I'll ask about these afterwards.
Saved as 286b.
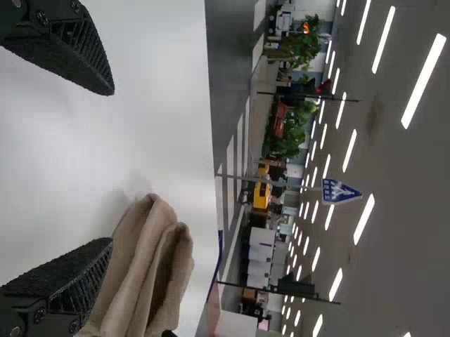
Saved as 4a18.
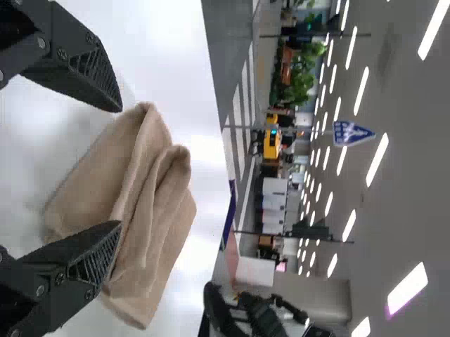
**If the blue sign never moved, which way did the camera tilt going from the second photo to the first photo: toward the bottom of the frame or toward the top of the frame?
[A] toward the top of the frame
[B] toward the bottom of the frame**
A

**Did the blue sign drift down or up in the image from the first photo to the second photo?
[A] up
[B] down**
A

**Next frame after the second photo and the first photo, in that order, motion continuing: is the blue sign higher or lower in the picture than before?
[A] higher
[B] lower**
B

